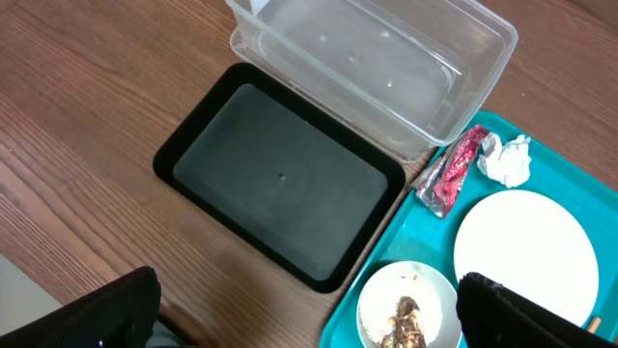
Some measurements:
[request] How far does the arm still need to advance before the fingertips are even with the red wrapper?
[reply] About 283 millimeters
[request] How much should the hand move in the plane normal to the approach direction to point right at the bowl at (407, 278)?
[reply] 119 millimeters right; 211 millimeters down
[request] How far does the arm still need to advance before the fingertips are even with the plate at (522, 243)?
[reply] About 258 millimeters
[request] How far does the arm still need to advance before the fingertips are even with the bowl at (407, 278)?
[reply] About 218 millimeters
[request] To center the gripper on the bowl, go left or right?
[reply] Right
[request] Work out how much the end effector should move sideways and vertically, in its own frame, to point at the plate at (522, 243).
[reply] 280 millimeters right; 189 millimeters down
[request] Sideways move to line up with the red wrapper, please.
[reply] 164 millimeters right
